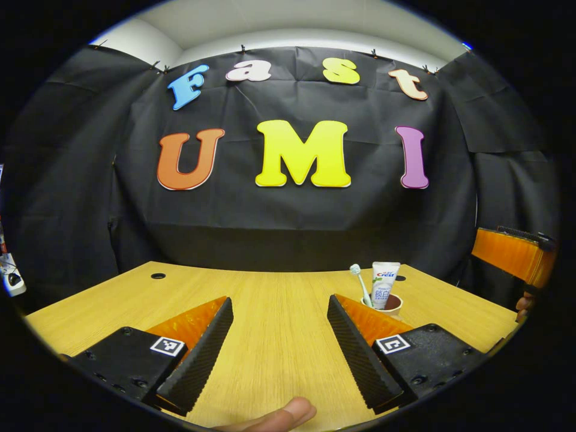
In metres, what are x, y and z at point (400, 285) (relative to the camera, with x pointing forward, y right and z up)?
(0.523, 0.379, -0.262)

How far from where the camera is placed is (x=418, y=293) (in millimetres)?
444

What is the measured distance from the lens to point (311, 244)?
2.313ft

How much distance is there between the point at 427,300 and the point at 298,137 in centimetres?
79.3

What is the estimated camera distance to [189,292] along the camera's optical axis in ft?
1.515

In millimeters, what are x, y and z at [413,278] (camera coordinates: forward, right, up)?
(565, 468, -260)

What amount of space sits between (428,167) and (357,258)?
59.2cm

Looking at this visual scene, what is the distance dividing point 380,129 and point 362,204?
1.335 ft

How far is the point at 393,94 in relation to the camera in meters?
0.711

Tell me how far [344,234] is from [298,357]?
0.543m

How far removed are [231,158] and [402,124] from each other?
801mm

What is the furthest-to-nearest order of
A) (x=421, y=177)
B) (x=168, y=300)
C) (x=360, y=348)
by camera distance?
(x=421, y=177) > (x=168, y=300) > (x=360, y=348)

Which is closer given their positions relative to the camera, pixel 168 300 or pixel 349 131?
pixel 168 300

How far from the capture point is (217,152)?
2.296 feet

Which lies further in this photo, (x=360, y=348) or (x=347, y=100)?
(x=347, y=100)

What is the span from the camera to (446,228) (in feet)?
2.276

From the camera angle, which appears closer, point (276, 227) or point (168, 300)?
point (168, 300)

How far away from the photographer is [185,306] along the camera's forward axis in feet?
1.247

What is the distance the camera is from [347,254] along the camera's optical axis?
709mm

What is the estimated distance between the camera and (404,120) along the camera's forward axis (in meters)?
0.697

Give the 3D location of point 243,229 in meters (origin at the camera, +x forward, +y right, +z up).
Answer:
(0.694, -0.165, -0.057)

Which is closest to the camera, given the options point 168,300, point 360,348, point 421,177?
point 360,348

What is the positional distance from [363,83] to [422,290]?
1113mm
